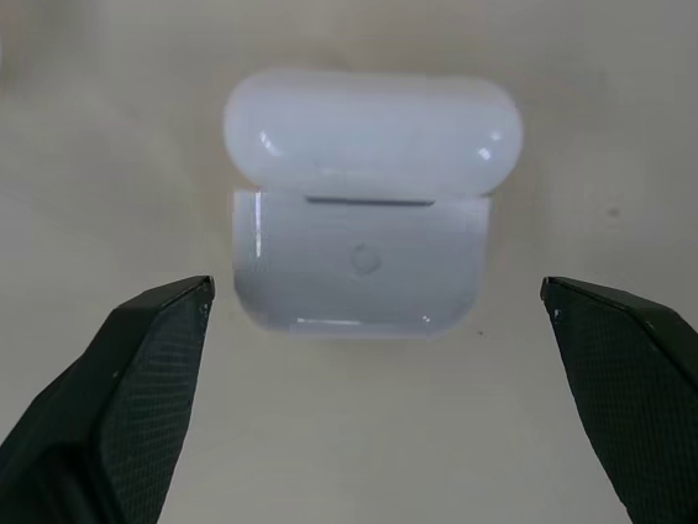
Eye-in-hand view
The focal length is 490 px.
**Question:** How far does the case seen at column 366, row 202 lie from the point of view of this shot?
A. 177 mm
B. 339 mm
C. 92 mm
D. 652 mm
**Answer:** C

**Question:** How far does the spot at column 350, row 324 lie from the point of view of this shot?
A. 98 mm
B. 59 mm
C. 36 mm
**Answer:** A

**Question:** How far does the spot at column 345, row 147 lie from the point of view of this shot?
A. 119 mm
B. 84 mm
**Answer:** B

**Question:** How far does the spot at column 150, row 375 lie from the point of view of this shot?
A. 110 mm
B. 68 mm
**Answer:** B

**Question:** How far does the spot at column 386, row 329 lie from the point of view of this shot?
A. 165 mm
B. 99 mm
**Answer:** B

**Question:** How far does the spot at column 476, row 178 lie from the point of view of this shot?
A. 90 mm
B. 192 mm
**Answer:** A

